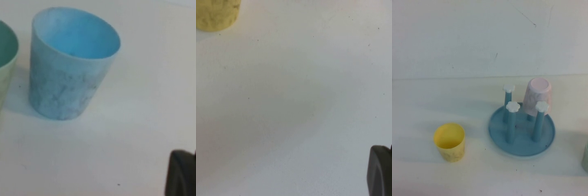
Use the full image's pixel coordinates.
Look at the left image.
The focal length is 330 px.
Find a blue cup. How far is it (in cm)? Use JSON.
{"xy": [71, 61], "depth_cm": 25.8}
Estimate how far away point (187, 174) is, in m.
0.095
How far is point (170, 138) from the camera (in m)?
0.347
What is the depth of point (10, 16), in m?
0.443
